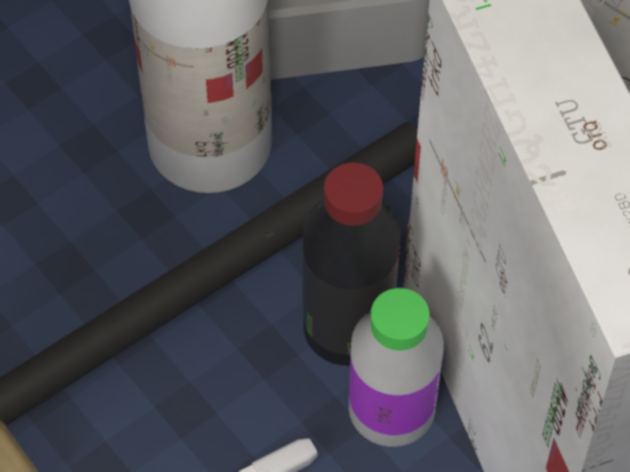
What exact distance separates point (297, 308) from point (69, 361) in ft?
0.453

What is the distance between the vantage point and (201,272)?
3.773 ft

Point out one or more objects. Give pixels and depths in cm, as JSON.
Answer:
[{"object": "bottle", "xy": [346, 259], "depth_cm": 104.9}]

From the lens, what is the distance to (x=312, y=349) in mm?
1152

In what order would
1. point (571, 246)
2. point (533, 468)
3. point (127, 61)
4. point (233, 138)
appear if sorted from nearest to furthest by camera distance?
point (571, 246), point (533, 468), point (233, 138), point (127, 61)

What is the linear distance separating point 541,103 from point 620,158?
43 millimetres

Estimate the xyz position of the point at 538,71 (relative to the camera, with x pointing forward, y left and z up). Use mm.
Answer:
(890, -100, 73)

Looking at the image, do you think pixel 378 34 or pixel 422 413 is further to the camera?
pixel 378 34

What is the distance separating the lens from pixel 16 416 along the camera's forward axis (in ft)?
3.663

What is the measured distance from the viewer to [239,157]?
1.182 m

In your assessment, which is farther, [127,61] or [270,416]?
[127,61]

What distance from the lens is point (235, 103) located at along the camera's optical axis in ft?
3.712

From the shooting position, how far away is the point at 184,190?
3.959ft

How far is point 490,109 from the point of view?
2.912 ft

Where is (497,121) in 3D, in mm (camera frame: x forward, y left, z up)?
(883, -81, 51)

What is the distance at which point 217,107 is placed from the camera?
3.700 feet

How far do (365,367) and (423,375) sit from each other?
31mm

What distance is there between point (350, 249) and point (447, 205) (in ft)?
0.200
